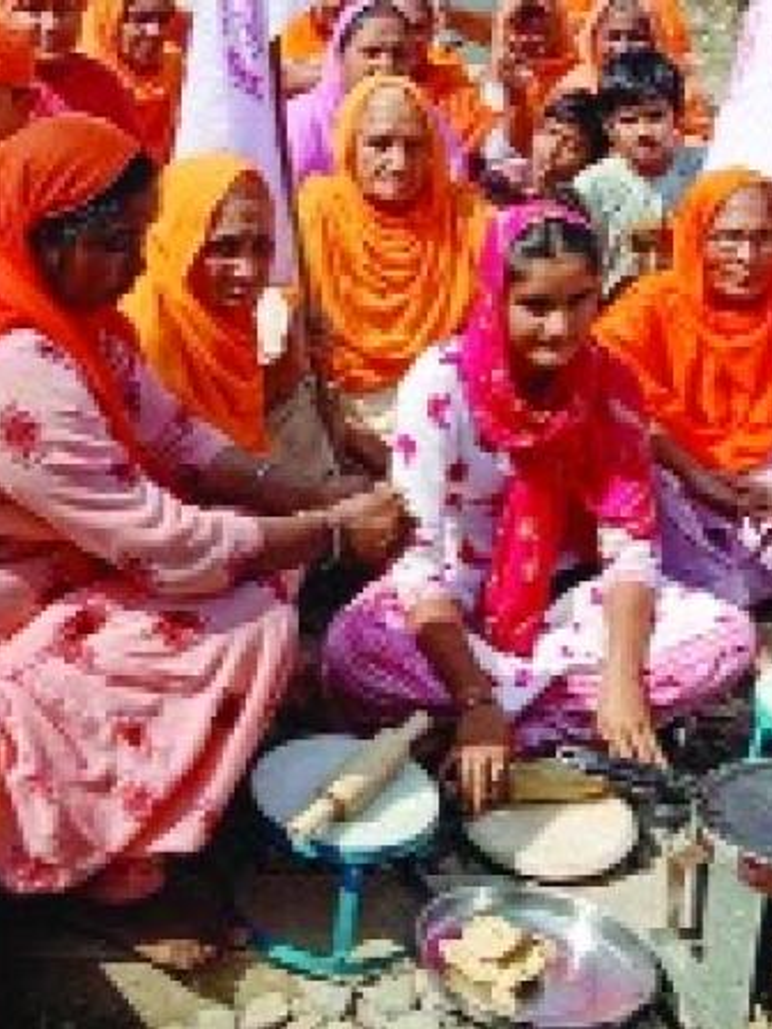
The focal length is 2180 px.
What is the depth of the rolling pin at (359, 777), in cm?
414.8
